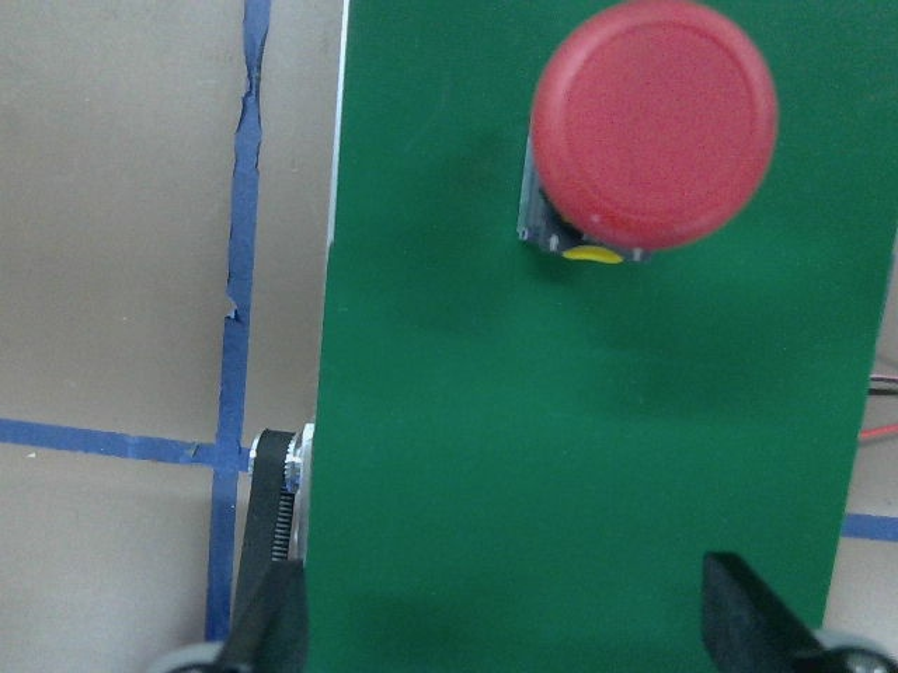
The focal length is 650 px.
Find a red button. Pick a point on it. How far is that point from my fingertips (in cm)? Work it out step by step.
Where the fingertips would meet: at (499, 571), depth ≈ 16.0 cm
Red button: at (653, 126), depth ≈ 12.1 cm
Ahead = object depth - fingertip depth = 12.1 - 16.0 = -3.9 cm
Right of the fingertips ≈ 2.6 cm
Down from the fingertips ≈ -9.7 cm
Total distance = √(ahead² + right² + down²) = √((-3.9)² + 2.6² + (-9.7)²) = 10.8 cm
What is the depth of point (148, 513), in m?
0.266
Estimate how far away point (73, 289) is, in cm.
25.5
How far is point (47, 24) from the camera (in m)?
0.241
